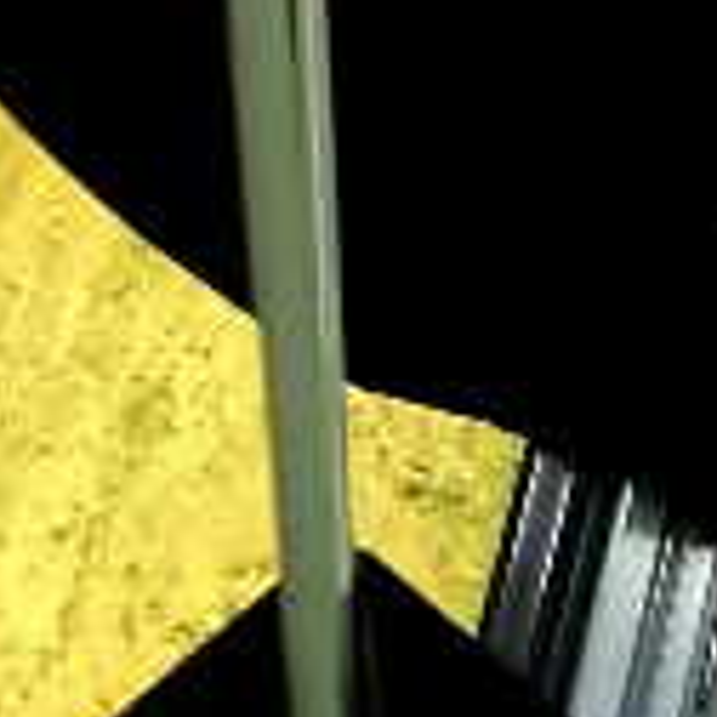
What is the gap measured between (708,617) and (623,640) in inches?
1.09

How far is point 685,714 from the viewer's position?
0.389m

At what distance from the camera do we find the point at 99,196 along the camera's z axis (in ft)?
1.441

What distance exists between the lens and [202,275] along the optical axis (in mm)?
439

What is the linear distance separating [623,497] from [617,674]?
51mm

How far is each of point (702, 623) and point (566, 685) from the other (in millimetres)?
46

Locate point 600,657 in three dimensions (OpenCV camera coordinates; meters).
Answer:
(0.069, 0.085, 0.388)

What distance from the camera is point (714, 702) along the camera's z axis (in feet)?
1.283

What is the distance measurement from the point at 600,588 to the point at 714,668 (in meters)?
0.040

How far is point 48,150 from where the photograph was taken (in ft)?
1.442

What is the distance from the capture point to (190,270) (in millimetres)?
439

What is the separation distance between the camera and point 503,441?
418mm

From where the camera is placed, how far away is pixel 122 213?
43.9cm

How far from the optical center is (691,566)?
402 millimetres

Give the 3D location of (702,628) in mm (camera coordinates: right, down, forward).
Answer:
(100, 79, 398)

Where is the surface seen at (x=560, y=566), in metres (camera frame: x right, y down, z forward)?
(0.059, 0.061, 0.403)
